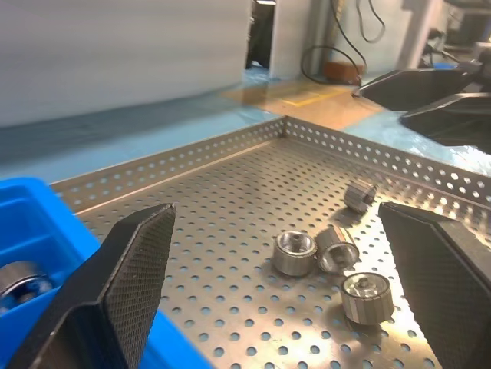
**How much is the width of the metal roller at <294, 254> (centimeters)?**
3.4 centimeters

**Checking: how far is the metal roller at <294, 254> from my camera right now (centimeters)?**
24.6 centimeters

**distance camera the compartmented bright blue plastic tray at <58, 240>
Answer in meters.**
0.200 meters

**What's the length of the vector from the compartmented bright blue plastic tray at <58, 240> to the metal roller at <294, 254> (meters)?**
0.173 meters

